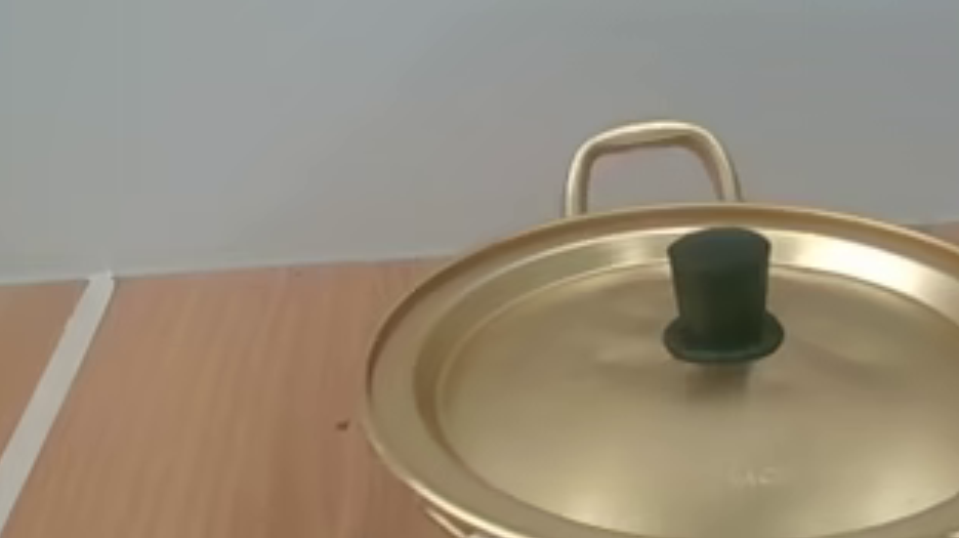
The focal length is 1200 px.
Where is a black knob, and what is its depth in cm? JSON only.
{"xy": [723, 327], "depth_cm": 27.9}
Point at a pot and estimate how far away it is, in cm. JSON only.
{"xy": [763, 438], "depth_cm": 25.9}
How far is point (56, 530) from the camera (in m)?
0.355
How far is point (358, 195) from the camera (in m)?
0.482
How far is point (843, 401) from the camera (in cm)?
27.0
